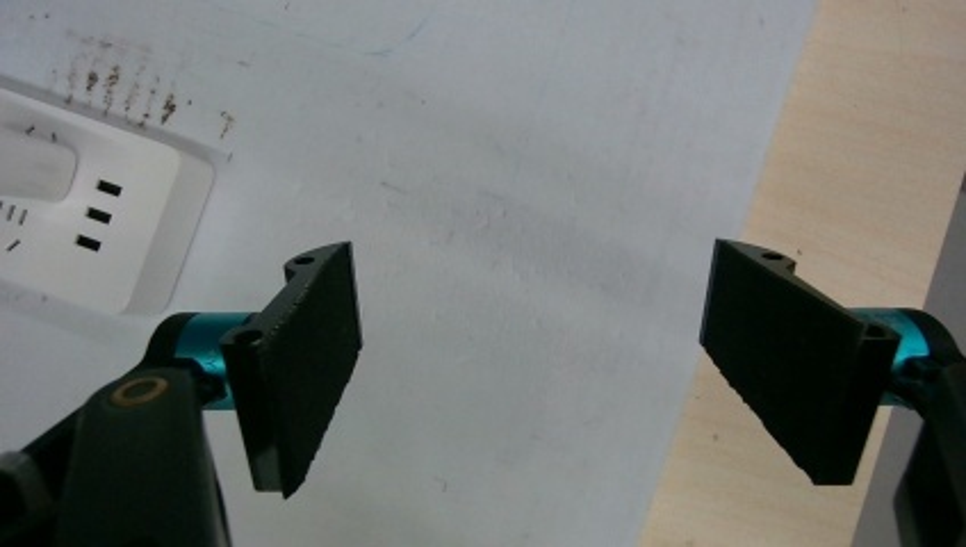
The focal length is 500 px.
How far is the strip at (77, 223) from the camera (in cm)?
23.9
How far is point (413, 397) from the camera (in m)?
0.256
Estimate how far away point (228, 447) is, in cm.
25.7
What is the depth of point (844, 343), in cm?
7.2
